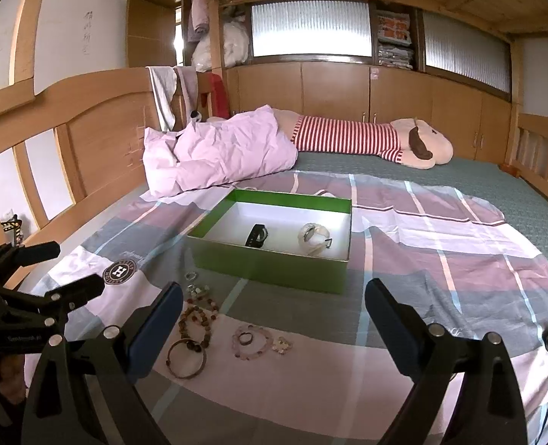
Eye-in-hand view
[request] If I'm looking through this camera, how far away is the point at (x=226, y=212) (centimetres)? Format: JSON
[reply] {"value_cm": 52.3}
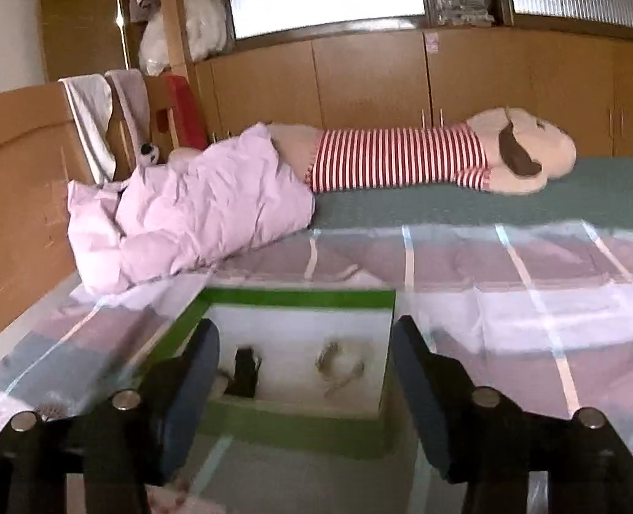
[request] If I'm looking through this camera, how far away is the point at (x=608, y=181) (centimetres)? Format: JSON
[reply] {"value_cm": 87.0}
